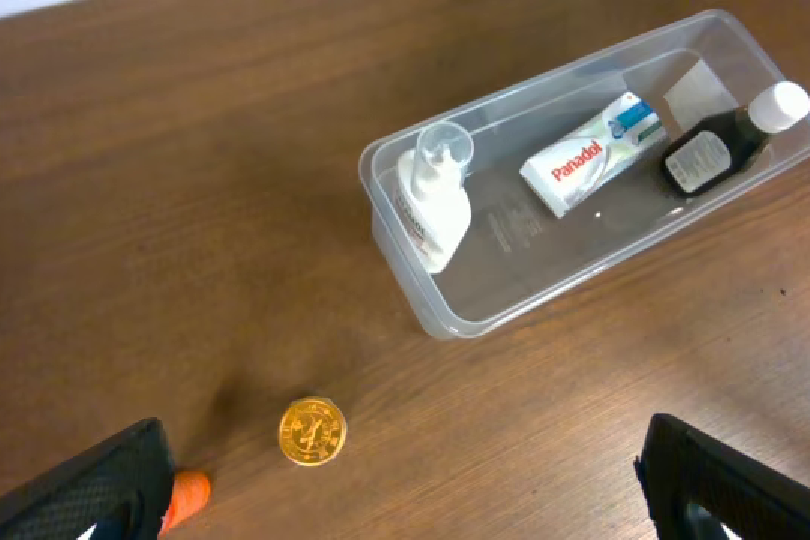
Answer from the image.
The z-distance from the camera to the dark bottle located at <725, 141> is 369 millimeters.
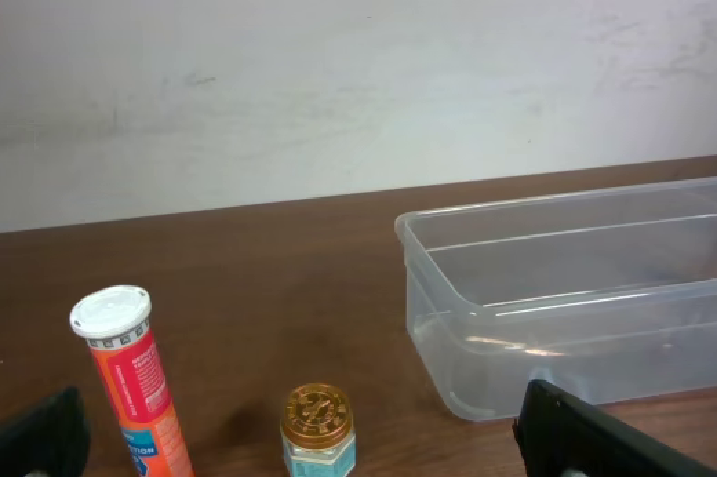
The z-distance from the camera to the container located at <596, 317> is 259 millimeters.
